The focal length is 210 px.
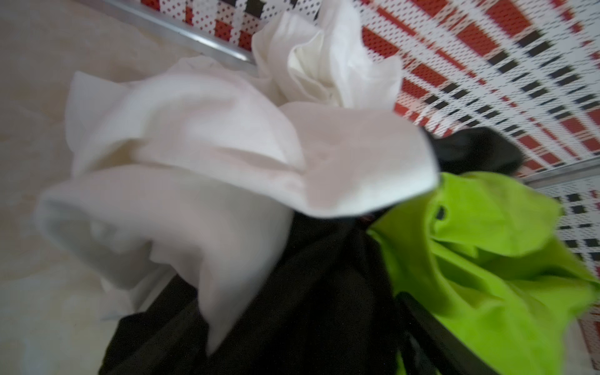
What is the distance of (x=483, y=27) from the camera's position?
0.889 ft

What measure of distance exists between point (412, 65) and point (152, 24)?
354 mm

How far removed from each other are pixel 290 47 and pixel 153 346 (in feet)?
0.596

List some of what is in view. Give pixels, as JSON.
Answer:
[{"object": "black shirt", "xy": [308, 308]}]

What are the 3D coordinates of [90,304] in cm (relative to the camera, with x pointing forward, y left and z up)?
(14.5, 14.8, -7.8)

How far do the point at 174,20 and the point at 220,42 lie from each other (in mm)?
55

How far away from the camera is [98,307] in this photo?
0.147 metres

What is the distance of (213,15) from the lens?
10.35 inches

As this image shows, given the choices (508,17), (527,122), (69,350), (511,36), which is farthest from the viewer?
(527,122)

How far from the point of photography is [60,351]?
0.439ft

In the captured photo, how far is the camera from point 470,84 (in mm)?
357

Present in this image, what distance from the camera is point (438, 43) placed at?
29.3cm

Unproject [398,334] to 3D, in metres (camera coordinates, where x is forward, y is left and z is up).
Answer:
(0.074, -0.034, -0.049)

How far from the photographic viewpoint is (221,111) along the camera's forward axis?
0.064 meters

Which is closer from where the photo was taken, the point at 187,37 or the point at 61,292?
the point at 61,292

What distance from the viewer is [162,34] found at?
0.233 m

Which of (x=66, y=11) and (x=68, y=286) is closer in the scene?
(x=68, y=286)

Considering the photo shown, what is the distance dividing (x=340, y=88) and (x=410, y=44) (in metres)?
0.205
